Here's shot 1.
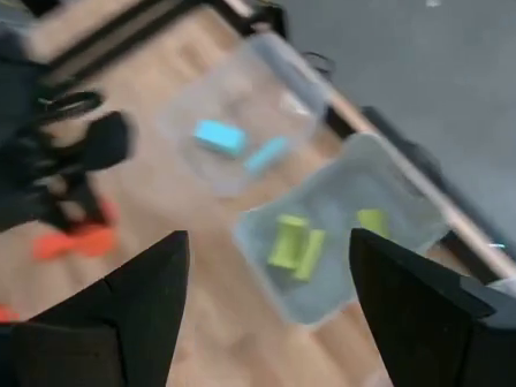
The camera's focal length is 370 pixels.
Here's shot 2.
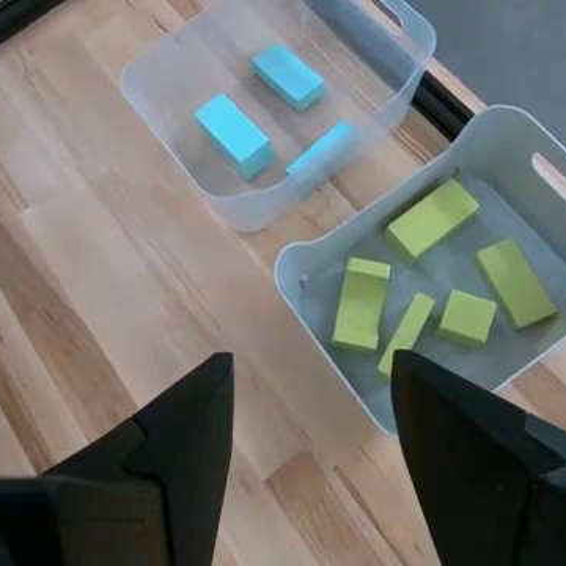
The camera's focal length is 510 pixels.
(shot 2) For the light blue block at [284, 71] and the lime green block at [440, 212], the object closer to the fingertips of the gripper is the lime green block.
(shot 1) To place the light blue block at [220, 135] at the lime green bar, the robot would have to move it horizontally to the right in the image.
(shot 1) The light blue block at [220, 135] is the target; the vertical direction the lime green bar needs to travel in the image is up.
